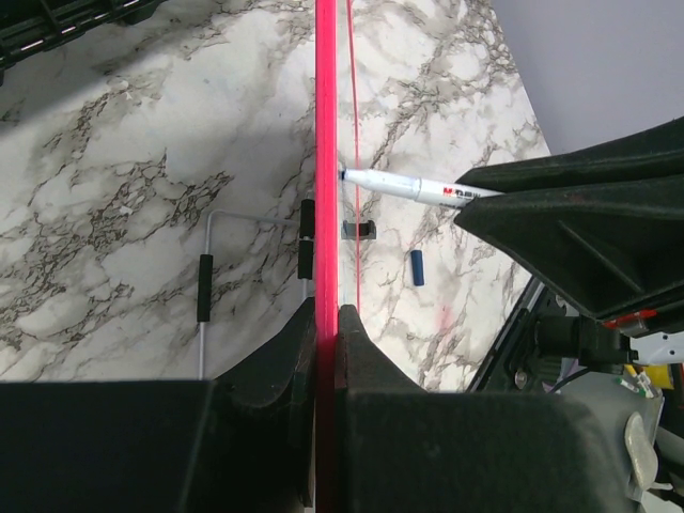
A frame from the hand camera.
Find the depth of the marker seen at [412, 188].
Answer: 159 mm.
Estimate the distance from the camera to pixel [169, 364].
Answer: 314 mm.
What's the camera's distance to pixel [383, 166]?
Answer: 473 mm.
How long would a straight line from pixel [341, 229] to the marker seen at [412, 188] be?
Answer: 270 mm.
Could you estimate how far pixel [656, 460] is from the camera?
Answer: 910 mm.
In this picture, how far from the camera is pixel [95, 128]?
Answer: 295 mm.
